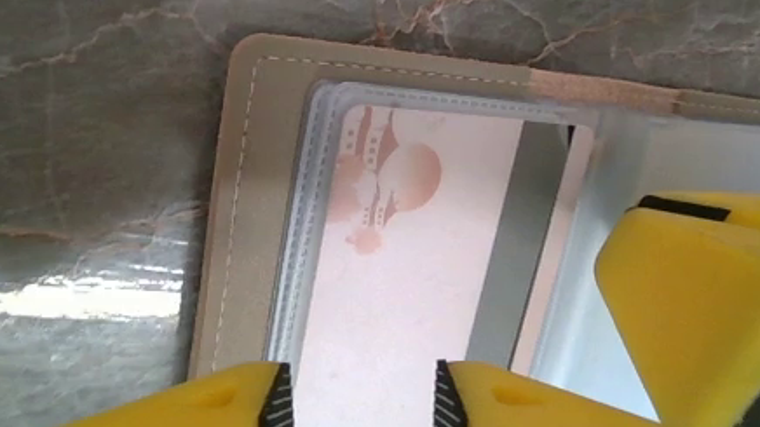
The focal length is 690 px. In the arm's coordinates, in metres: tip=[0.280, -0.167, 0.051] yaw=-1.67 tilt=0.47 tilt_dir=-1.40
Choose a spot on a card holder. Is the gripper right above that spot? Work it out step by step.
Card holder: pixel (232, 243)
Spot straight below the gripper: (274, 270)
Offset right in the picture ~ -0.008 m
Offset up in the picture ~ 0.006 m
Picture right, in the arm's axes = (cos(yaw), sin(yaw)) = (cos(-1.67), sin(-1.67)) = (-0.099, -0.995)
Picture up, in the arm's axes = (-sin(yaw), cos(yaw)) = (0.995, -0.099)
Move = offset right * picture right + offset up * picture up = -0.008 * (-0.099, -0.995) + 0.006 * (0.995, -0.099) = (0.007, 0.007) m
New position = tip + move = (0.280, -0.167) + (0.007, 0.007) = (0.287, -0.160) m
Length of the move = sqrt(0.007**2 + 0.007**2) = 0.010 m
Lined up (within 0.02 m)? 0.010 < 0.02, so yes
